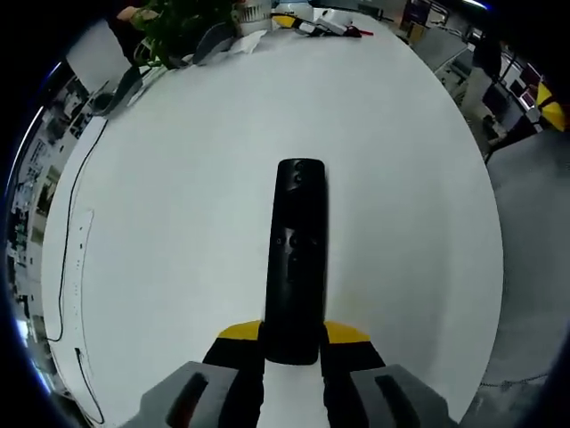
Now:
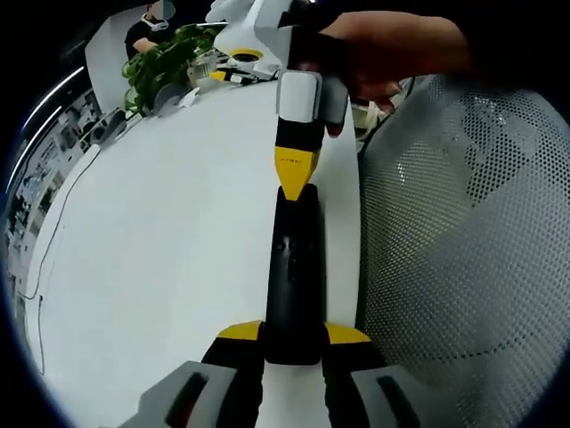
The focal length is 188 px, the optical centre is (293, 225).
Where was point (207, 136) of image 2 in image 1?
[346, 102]
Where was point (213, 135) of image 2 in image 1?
[355, 103]
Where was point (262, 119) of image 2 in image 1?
[396, 94]
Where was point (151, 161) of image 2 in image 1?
[261, 126]
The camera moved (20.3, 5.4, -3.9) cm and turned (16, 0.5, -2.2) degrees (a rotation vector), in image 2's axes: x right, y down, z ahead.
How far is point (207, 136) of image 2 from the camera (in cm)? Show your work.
Match in image 1: (346, 102)
Lens distortion: too large to triangulate
Estimated depth ≈ 25.4 cm
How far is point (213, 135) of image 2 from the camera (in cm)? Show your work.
Match in image 1: (355, 103)
Lens distortion: too large to triangulate
Estimated depth ≈ 25.3 cm
